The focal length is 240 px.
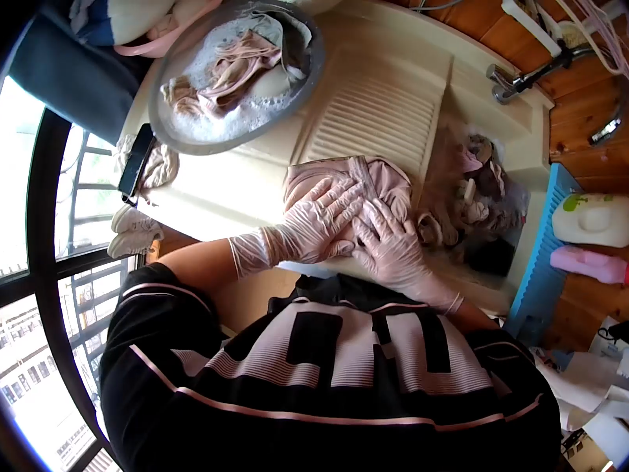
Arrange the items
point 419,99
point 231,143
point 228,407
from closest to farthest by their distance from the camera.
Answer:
point 228,407
point 231,143
point 419,99

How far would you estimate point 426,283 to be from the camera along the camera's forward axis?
354 mm

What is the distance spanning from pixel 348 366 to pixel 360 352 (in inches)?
0.63

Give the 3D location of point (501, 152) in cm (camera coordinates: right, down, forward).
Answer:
(51.8, -23.3, 49.3)

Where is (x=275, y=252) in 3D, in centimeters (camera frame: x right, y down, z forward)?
(-5.6, 2.4, 34.5)

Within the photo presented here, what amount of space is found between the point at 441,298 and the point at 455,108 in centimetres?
48.6

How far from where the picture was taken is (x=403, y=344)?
18.4 cm

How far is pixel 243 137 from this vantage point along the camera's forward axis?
0.302 metres

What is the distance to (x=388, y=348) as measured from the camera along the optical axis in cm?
19.2

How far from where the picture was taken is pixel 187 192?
434mm

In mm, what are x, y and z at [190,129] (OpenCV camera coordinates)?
(-210, -174, 335)

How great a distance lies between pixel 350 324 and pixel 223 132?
0.326 meters

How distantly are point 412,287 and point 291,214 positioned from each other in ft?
0.759

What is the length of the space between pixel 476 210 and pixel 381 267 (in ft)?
1.096

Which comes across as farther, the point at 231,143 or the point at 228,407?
the point at 231,143

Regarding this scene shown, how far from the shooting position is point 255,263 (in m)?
0.332

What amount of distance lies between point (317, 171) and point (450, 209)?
0.364 metres

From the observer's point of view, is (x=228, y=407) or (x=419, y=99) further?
(x=419, y=99)

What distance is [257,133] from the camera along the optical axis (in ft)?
1.002

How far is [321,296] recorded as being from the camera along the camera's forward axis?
382 mm

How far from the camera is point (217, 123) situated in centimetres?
33.0

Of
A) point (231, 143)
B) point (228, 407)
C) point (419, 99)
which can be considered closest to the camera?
point (228, 407)
